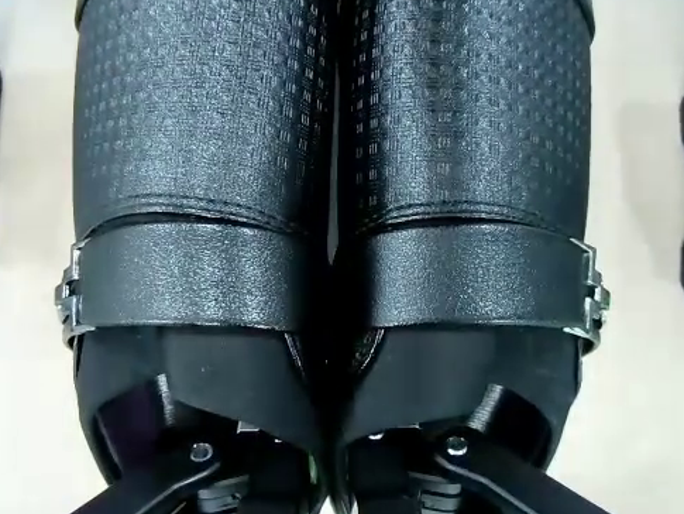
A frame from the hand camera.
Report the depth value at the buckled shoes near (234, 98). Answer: 3.9 inches
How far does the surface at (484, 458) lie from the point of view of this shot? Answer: 3.8 inches
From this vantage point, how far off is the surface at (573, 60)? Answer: 4.3 inches
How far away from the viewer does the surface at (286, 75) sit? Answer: 4.1 inches
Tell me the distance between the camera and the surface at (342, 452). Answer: 4.3 inches
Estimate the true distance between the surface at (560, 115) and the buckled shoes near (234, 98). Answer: 2.9 inches
